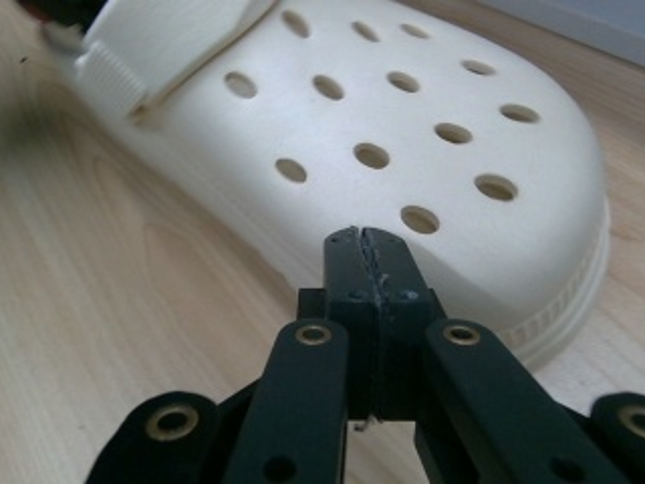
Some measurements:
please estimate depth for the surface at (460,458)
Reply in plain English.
I'd say 6.4 cm.
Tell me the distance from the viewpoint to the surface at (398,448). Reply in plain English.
Estimated at 13.7 cm.
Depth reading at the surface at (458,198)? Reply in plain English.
Around 11.7 cm.
